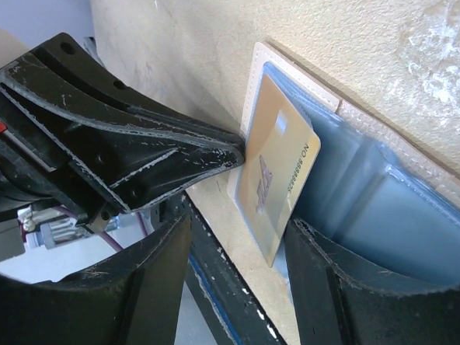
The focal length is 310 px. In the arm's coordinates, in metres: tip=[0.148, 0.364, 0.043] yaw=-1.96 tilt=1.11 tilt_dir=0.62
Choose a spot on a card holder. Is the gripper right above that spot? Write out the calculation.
Card holder: pixel (360, 197)
Going straight down, the gripper lands at: (262, 212)
Error right in the picture ≈ 0.050 m
Error up in the picture ≈ 0.026 m
Picture right, in the arm's axes = (cos(yaw), sin(yaw)) = (cos(-1.96), sin(-1.96)) = (-0.379, -0.925)
Picture up, in the arm's axes = (-sin(yaw), cos(yaw)) = (0.925, -0.379)
Move = error right * picture right + error up * picture up = 0.050 * (-0.379, -0.925) + 0.026 * (0.925, -0.379) = (0.005, -0.056) m
Goal = tip + move = (0.148, 0.364) + (0.005, -0.056) = (0.153, 0.308) m
Length of the move = sqrt(0.005^2 + (-0.056)^2) = 0.056 m
Lined up (within 0.02 m)? 0.056 >= 0.02, so no
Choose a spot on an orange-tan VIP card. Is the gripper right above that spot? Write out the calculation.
Orange-tan VIP card: pixel (282, 148)
Going straight down, the gripper lands at: (262, 212)
Error right in the picture ≈ 0.015 m
Error up in the picture ≈ 0.038 m
Picture right, in the arm's axes = (cos(yaw), sin(yaw)) = (cos(-1.96), sin(-1.96)) = (-0.379, -0.925)
Picture up, in the arm's axes = (-sin(yaw), cos(yaw)) = (0.925, -0.379)
Move = error right * picture right + error up * picture up = 0.015 * (-0.379, -0.925) + 0.038 * (0.925, -0.379) = (0.029, -0.028) m
Goal = tip + move = (0.148, 0.364) + (0.029, -0.028) = (0.177, 0.336) m
Length of the move = sqrt(0.029^2 + (-0.028)^2) = 0.040 m
Lined up (within 0.02 m)? 0.040 >= 0.02, so no
